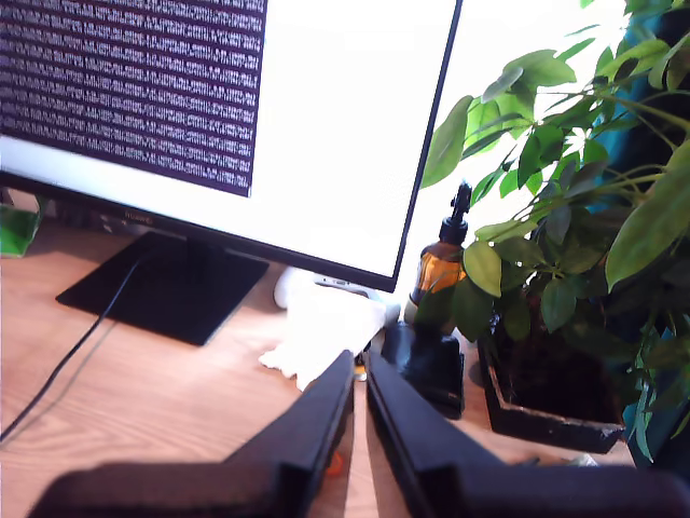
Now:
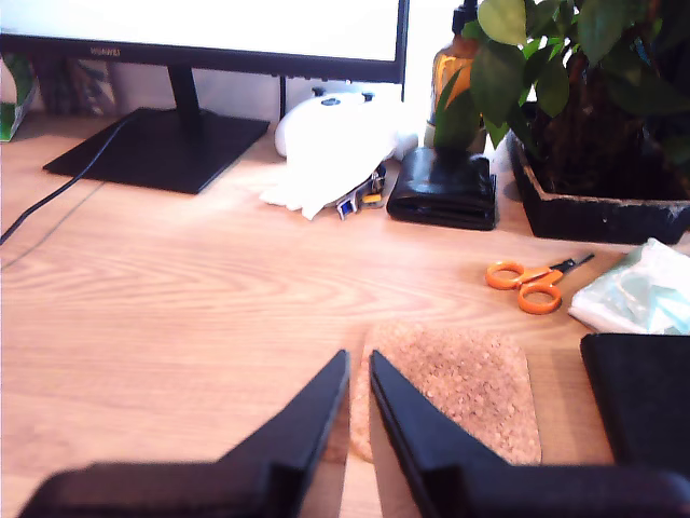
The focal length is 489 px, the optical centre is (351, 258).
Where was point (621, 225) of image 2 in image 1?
[563, 435]
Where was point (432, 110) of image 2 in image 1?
[416, 290]
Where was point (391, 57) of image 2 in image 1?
[389, 274]
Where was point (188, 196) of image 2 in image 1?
[193, 348]
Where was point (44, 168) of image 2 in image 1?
[57, 299]
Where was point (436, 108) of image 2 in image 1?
[419, 292]
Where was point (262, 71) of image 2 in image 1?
[279, 260]
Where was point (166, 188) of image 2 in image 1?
[173, 337]
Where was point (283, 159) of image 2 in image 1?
[281, 310]
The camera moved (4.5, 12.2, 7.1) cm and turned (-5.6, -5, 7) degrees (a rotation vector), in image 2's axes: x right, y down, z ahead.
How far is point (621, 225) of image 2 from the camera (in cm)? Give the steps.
Same point in image 1: (563, 435)
Lens distortion: small
Corrected for the turn = (563, 435) rotated by (5.6, 5, -7) degrees = (627, 359)
Shift in y = 359 - 225 = 134 px
Pixels from centre = 359 - 258 = 101 px
Depth = (focal length * move down - pixels from centre * move ahead) / shift = (489 * 12.2 - 101 * 7.1) / 134 = (5965.8 - 717.1) / 134 = 5248.7 / 134 = 39.2 cm
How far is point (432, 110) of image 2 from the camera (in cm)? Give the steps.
Same point in image 1: (416, 290)
Lens distortion: small
Corrected for the turn = (416, 290) rotated by (5.6, 5, -7) degrees = (460, 231)
Shift in y = 231 - 110 = 121 px
Pixels from centre = 231 - 258 = -27 px
Depth = (focal length * move down - pixels from centre * move ahead) / shift = (489 * 12.2 - (-27) * 7.1) / 121 = (5965.8 - (-191.7)) / 121 = 6157.5 / 121 = 50.9 cm
